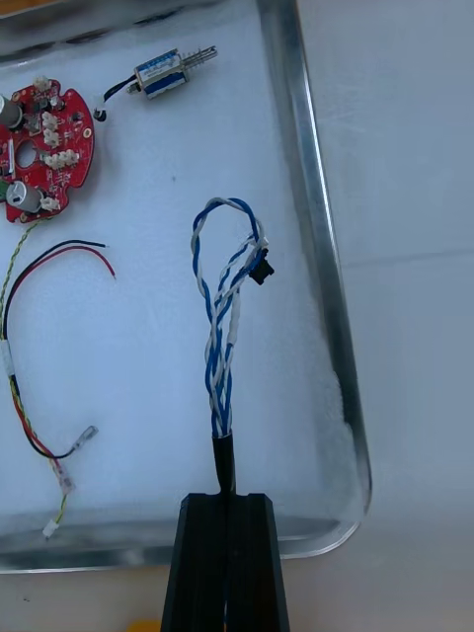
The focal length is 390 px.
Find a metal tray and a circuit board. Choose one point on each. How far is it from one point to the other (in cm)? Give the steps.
Metal tray: at (280, 27), depth ≈ 23.8 cm
Circuit board: at (61, 136), depth ≈ 24.5 cm
Offset in the image plane ≈ 15.2 cm
Depth offset = 24.5 − 23.8 = 0.7 cm
Distance = √(offset in the image plane² + depth offset²) = √(15.2² + 0.7²) = 15.2 cm
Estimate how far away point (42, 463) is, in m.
0.248
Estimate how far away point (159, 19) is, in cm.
25.4
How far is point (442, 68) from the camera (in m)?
0.232
